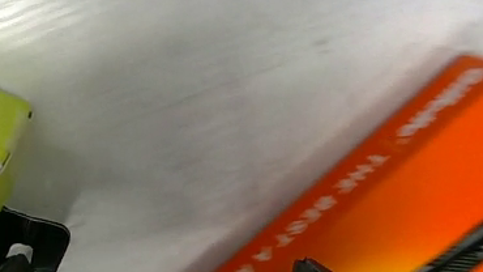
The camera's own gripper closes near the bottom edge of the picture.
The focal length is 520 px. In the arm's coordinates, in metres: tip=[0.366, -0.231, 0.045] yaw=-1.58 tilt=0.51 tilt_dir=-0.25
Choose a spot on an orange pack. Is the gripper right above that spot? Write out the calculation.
Orange pack: pixel (460, 215)
Going straight down, the gripper lands at: (155, 223)
Error right in the picture ≈ 0.095 m
Error up in the picture ≈ 0.009 m
Picture right, in the arm's axes = (cos(yaw), sin(yaw)) = (cos(-1.58), sin(-1.58)) = (-0.009, -1.000)
Picture up, in the arm's axes = (-sin(yaw), cos(yaw)) = (1.000, -0.009)
Move = error right × picture right + error up × picture up = 0.095 × (-0.009, -1.000) + 0.009 × (1.000, -0.009) = (0.008, -0.095) m
Goal = tip + move = (0.366, -0.231) + (0.008, -0.095) = (0.374, -0.326) m
Distance to move = √(0.008² + (-0.095)²) = 0.095 m
Lined up (within 0.02 m)? 0.095 ≥ 0.02, so no
